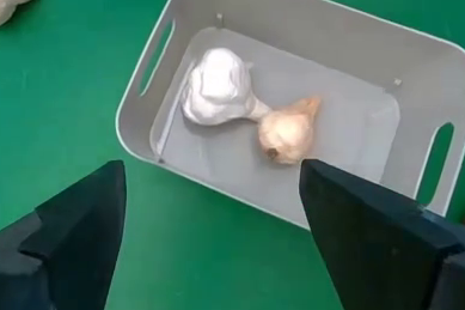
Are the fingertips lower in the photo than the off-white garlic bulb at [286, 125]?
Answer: yes
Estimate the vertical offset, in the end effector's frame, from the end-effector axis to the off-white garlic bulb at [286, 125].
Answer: down: 0.042 meters
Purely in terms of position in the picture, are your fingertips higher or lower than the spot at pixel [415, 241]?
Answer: higher
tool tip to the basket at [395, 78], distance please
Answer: about 0.240 meters
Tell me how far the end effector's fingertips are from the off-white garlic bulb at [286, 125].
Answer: about 0.174 meters
